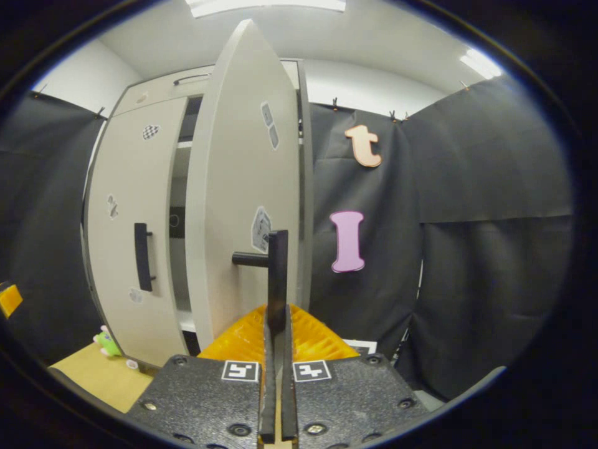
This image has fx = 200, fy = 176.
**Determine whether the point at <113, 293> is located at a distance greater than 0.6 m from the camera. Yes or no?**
No

